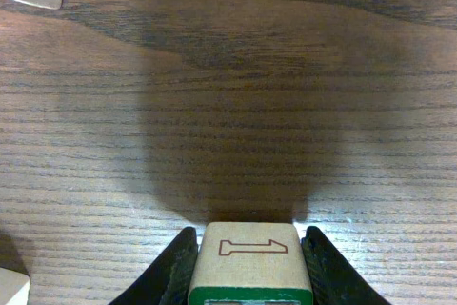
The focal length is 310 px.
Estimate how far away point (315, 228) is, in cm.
9.2
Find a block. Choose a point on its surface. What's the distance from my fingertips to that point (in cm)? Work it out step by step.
Where the fingertips would meet: at (241, 246), depth ≈ 9.5 cm
Block: at (249, 274), depth ≈ 7.4 cm
Ahead = object depth − fingertip depth = 7.4 − 9.5 = -2.1 cm
Right of the fingertips ≈ 0.2 cm
Down from the fingertips ≈ -0.1 cm
Straight-line distance = √(ahead² + right² + down²) = √((-2.1)² + 0.2² + (-0.1)²) = 2.1 cm
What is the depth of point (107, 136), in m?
0.096
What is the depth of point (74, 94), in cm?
9.3
